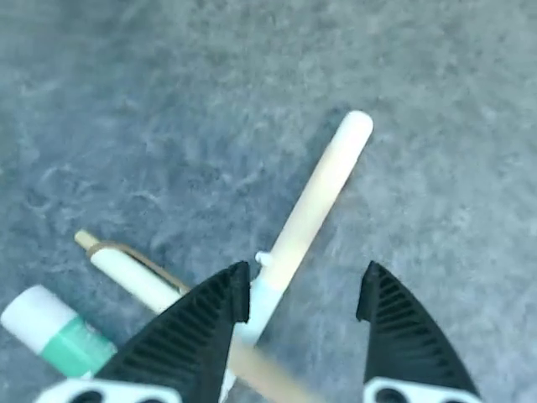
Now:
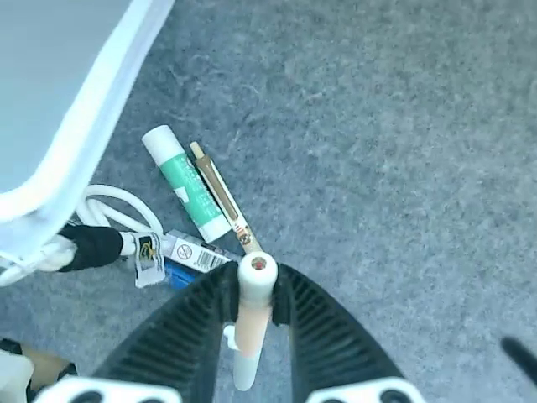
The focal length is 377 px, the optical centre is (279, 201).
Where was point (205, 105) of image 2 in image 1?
[73, 244]
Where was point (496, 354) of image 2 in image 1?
out of view
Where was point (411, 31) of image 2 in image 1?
[340, 32]
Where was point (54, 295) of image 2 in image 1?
out of view
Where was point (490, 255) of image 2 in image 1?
out of view
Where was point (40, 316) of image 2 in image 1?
out of view
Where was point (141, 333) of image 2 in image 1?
on the gripper
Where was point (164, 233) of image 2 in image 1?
out of view
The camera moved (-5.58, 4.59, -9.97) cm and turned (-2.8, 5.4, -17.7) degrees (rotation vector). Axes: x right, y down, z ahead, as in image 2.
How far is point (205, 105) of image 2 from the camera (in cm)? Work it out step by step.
Match in image 1: (73, 244)
Lens distortion: small
With the camera's turn undone = (73, 244) rotated by (2.8, -5.4, 17.7) degrees = (24, 154)
Shift in x = 24 - 205 = -181 px
Pixels from centre = 24 - 279 = -255 px
Depth = (focal length · move right - pixels from centre · move ahead) / shift = (377 · (-5.58) - (-255) · (-9.97)) / (-181) = (-2103.66 - 2542.35) / (-181) = -4646.01 / (-181) = 25.7 cm
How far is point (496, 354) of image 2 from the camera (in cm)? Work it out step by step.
Match in image 1: out of view, so can't triangulate
Depth by eye ≈ 26.6 cm
